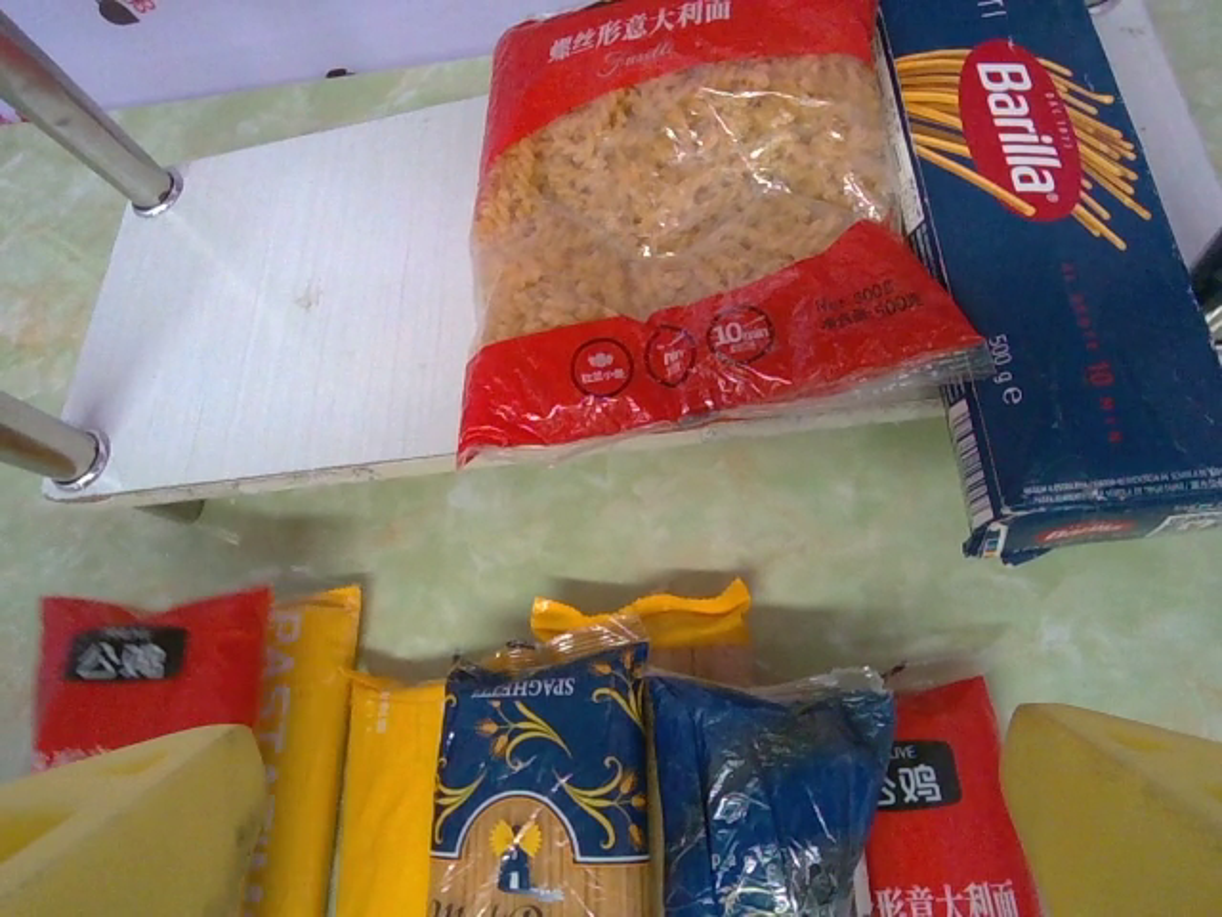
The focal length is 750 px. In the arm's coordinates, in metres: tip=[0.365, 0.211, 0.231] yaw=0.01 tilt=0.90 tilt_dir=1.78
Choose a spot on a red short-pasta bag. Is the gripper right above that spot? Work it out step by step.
Red short-pasta bag: pixel (697, 213)
Spot straight below the gripper: (755, 782)
Offset right in the picture ≈ 0.003 m
Offset up in the picture ≈ 0.189 m
Picture right, in the arm's axes = (cos(yaw), sin(yaw)) = (cos(0.01), sin(0.01)) = (1.000, 0.010)
Picture up, in the arm's axes = (-sin(yaw), cos(yaw)) = (-0.010, 1.000)
Move = offset right · picture right + offset up · picture up = 0.003 · (1.000, 0.010) + 0.189 · (-0.010, 1.000) = (0.001, 0.189) m
New position = tip + move = (0.365, 0.211) + (0.001, 0.189) = (0.366, 0.400) m
Distance to move = √(0.001² + 0.189²) = 0.189 m
Lined up (within 0.02 m)? 0.189 ≥ 0.02, so no
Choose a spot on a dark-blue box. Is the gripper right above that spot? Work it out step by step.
Dark-blue box: pixel (1051, 251)
Spot straight below the gripper: (755, 782)
Offset right in the picture ≈ 0.110 m
Offset up in the picture ≈ 0.147 m
Picture right, in the arm's axes = (cos(yaw), sin(yaw)) = (cos(0.01), sin(0.01)) = (1.000, 0.010)
Picture up, in the arm's axes = (-sin(yaw), cos(yaw)) = (-0.010, 1.000)
Move = offset right · picture right + offset up · picture up = 0.110 · (1.000, 0.010) + 0.147 · (-0.010, 1.000) = (0.109, 0.148) m
New position = tip + move = (0.365, 0.211) + (0.109, 0.148) = (0.474, 0.359) m
Distance to move = √(0.109² + 0.148²) = 0.184 m
Lined up (within 0.02 m)? 0.184 ≥ 0.02, so no
